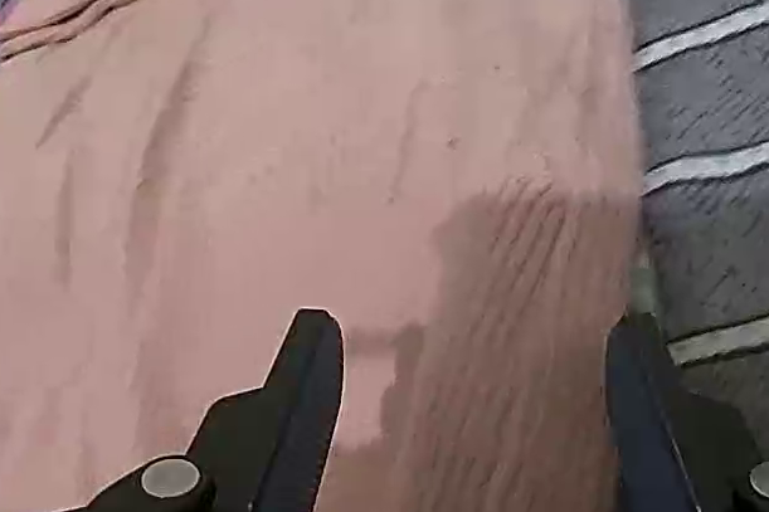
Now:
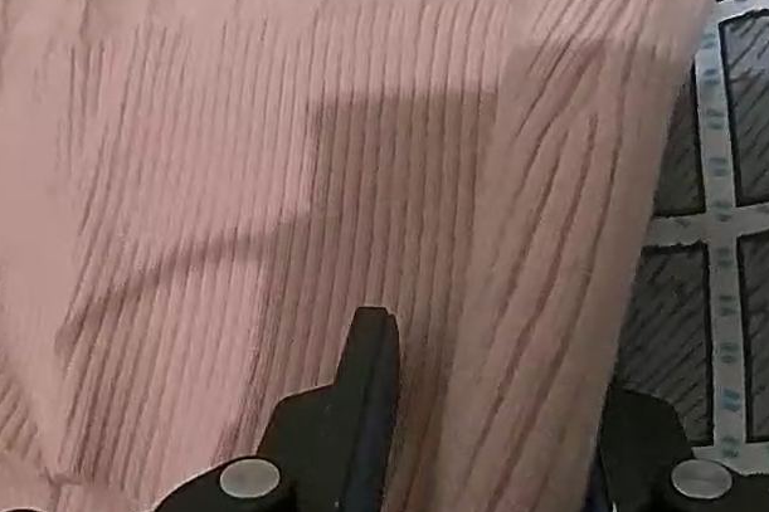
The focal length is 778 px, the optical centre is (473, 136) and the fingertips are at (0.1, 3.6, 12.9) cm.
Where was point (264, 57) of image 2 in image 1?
[280, 248]
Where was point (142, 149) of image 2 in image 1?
[190, 328]
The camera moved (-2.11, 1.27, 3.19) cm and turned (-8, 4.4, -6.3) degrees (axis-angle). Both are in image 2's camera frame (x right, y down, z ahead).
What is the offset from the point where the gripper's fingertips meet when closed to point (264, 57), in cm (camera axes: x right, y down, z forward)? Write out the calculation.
Same point in image 1: (280, 248)
Lens distortion: too large to triangulate
Estimated depth ≈ 15.4 cm
Right of the camera ≈ -4.3 cm
Down from the camera ≈ -1.6 cm
Offset = (right, down, depth) − fingertips = (-4.3, -1.6, 15.4) − (0.1, 3.6, 12.9) = (-4.4, -5.2, 2.5) cm
Would the fingertips close on that exact spot? no
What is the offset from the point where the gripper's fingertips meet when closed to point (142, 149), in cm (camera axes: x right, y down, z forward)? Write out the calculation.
Same point in image 1: (190, 328)
Lens distortion: too large to triangulate
Estimated depth ≈ 15.5 cm
Right of the camera ≈ -7.0 cm
Down from the camera ≈ 0.3 cm
Offset = (right, down, depth) − fingertips = (-7.0, 0.3, 15.5) − (0.1, 3.6, 12.9) = (-7.1, -3.3, 2.6) cm
Would the fingertips close on that exact spot? no
